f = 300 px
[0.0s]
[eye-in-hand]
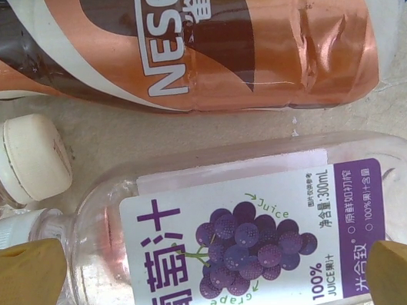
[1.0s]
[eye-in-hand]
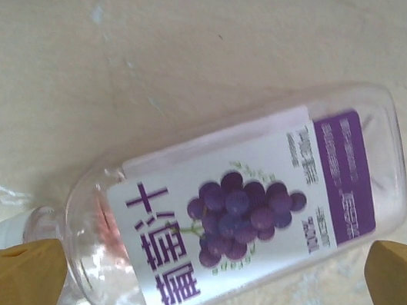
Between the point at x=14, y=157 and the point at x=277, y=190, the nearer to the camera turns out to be the point at x=277, y=190.
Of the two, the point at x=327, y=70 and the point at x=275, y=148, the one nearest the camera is the point at x=275, y=148.
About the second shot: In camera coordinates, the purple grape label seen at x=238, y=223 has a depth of 11.0 centimetres.
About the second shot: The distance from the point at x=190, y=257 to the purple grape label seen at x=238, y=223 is 2.1 centimetres.
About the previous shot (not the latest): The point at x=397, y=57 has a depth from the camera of 15.2 centimetres.
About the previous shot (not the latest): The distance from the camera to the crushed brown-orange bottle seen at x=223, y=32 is 8.2 centimetres.
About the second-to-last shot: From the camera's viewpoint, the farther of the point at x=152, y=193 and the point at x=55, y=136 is the point at x=55, y=136.
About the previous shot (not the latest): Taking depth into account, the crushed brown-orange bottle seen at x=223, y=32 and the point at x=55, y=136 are 7.8 centimetres apart.
